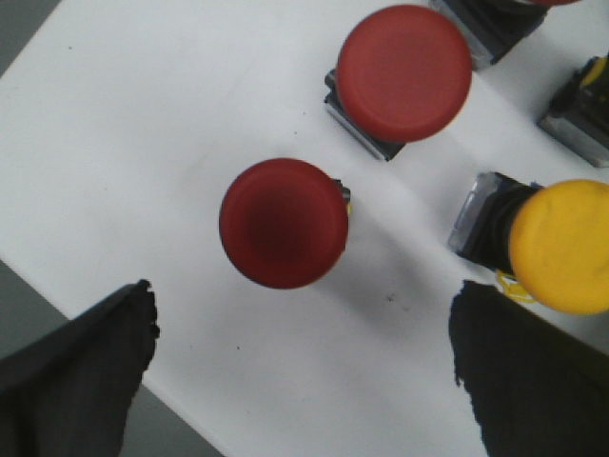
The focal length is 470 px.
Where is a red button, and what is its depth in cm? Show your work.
Location: (404, 61)
Edge pixels: (355, 121), (452, 24)
Apparent span = √((452 − 355)² + (121 − 24)²) = 137 px
Actual span ≈ 3.8 cm
Distance from the camera = focal length × actual span ÷ apparent span = 470 × 3.8 ÷ 137 = 13.0 cm
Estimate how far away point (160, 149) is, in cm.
21.5
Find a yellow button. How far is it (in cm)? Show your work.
Location: (559, 233)
Edge pixels: (559, 183), (559, 309)
Apparent span = 309 − 183 = 126 px
Actual span ≈ 3.7 cm
Distance from the camera = focal length × actual span ÷ apparent span = 470 × 3.7 ÷ 126 = 13.8 cm
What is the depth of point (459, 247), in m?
0.193
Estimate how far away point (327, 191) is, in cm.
13.7
